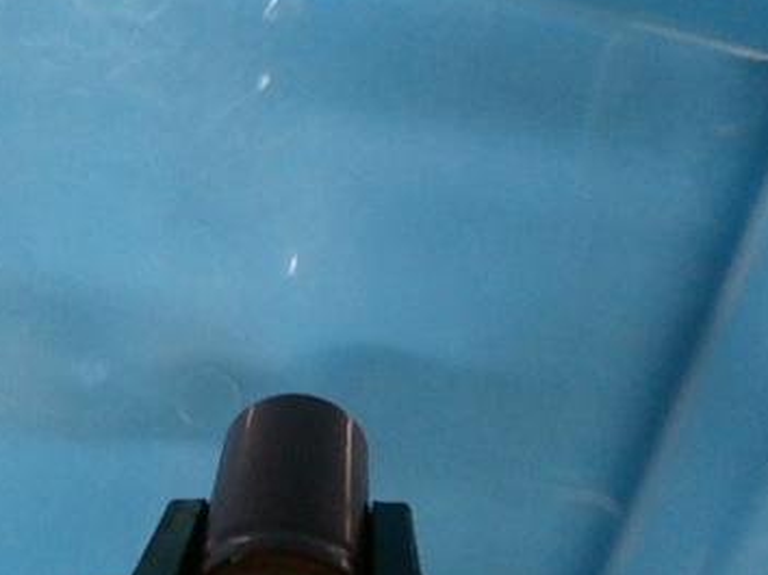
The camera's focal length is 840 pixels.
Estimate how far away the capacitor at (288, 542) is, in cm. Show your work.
Actual span ≈ 2.6 cm
Opposite edges: (207, 542), (365, 542)
Span in pixels = 365 - 207 = 158 px
Depth = focal length × actual span / span in pixels = 840 × 2.6 / 158 = 13.8 cm
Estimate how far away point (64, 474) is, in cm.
21.2
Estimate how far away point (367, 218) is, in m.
0.190
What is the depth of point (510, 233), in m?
0.191
